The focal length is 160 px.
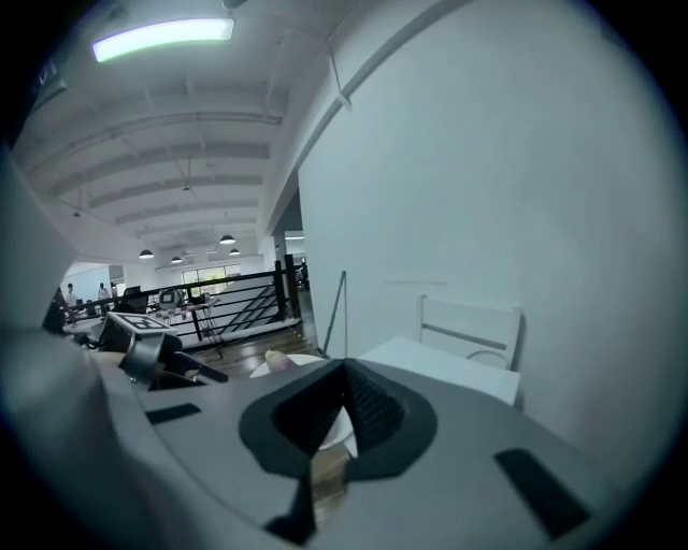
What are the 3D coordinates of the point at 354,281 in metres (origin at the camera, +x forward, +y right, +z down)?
(0.963, 0.051, 0.032)

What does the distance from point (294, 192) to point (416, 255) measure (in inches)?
80.81

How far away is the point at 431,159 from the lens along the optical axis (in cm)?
45.4

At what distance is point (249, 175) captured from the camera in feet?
10.031

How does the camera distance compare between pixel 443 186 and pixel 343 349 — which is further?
pixel 343 349

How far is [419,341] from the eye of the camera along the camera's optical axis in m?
0.582

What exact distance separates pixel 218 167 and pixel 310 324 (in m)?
3.621

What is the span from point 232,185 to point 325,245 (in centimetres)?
374.4

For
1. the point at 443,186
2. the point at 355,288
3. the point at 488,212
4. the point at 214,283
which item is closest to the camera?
the point at 488,212

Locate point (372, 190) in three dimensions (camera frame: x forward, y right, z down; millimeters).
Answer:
(724, 129, -414)

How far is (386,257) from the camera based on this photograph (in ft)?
2.357

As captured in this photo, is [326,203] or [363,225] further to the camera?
[326,203]

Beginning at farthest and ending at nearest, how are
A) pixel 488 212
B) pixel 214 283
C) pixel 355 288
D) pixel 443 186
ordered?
1. pixel 214 283
2. pixel 355 288
3. pixel 443 186
4. pixel 488 212

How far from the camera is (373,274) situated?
0.811 meters

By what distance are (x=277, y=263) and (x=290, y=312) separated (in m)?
0.924

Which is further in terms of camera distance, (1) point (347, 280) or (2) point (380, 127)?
(1) point (347, 280)

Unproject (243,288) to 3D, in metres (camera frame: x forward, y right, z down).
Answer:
(2.207, -1.532, 0.177)

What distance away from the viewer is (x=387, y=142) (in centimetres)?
58.5

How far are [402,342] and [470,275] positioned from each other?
329 mm

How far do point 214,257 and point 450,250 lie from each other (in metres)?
6.137

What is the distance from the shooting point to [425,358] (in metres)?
0.443

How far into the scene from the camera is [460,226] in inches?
16.86

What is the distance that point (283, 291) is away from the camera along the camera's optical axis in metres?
2.570
